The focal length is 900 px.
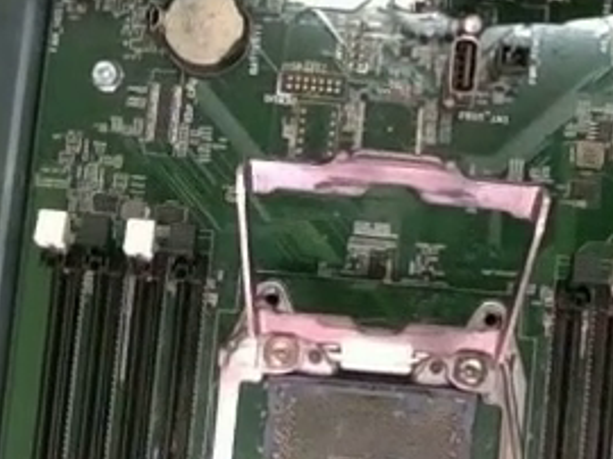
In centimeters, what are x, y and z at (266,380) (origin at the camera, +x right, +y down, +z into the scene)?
(-0.9, 3.8, 22.7)

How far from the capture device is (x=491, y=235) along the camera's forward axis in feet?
0.743

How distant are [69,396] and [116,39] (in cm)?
9.0

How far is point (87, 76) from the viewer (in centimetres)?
23.7

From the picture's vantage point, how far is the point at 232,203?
0.232 m

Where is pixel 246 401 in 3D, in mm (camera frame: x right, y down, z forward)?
(-14, 43, 228)

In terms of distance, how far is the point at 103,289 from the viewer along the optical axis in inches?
9.03

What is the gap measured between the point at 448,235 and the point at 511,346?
1.28 inches

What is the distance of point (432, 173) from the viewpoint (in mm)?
172

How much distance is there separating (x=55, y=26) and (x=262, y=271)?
82mm

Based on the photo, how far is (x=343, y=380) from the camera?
0.731 feet

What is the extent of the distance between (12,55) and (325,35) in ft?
0.250

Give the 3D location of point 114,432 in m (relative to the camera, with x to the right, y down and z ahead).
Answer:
(-0.047, 0.051, 0.231)

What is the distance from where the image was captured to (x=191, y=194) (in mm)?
233

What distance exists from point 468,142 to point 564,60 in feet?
0.108

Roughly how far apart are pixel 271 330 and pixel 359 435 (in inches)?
1.36

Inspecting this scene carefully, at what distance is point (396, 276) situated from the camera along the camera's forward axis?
0.749 ft

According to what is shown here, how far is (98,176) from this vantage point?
9.26 inches
